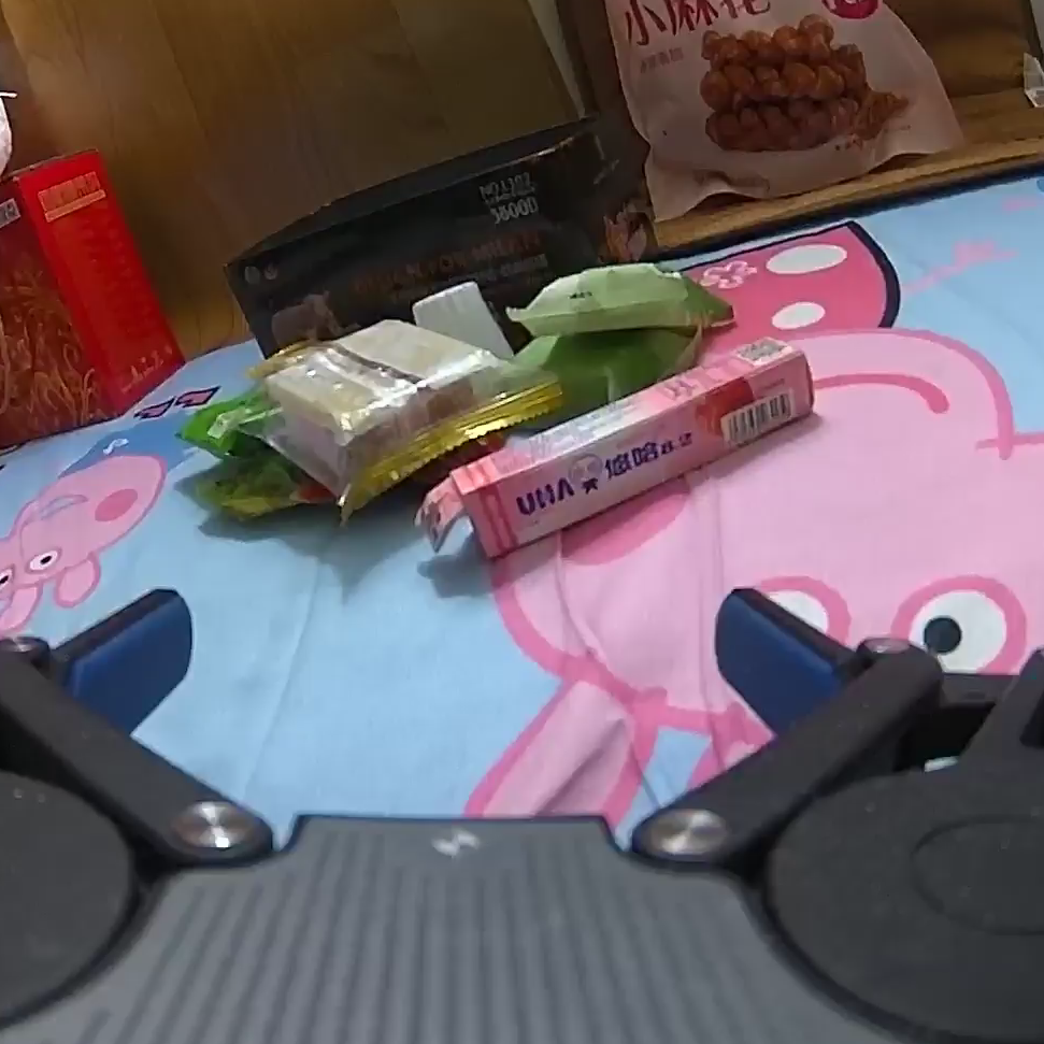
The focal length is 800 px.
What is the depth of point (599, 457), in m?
0.229
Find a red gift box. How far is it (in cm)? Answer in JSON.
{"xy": [51, 298], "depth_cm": 52.6}
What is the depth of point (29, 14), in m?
0.557
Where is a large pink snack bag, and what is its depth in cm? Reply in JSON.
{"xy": [760, 18], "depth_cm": 41.7}
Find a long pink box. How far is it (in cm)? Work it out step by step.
Position in the image: (620, 448)
Edge pixels: (599, 409), (638, 496)
Size in the image = √((638 − 599)² + (496 − 409)²) = 95 px
Physical size ≈ 2.9 cm
Depth = focal length × physical size / size in the image = 800 × 2.9 / 95 = 24.4 cm
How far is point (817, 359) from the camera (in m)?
0.268
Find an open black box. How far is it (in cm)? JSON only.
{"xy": [448, 244], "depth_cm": 36.0}
